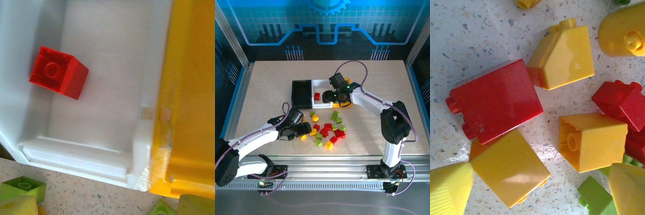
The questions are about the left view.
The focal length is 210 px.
the yellow bin @ (208, 116) offset above or below gripper aim (wrist camera):
0.6 centimetres up
the yellow bin @ (208, 116) forward offset from the gripper tips along the gripper's axis:
9.0 centimetres
end effector approach distance the white bin @ (92, 153):
7.1 centimetres
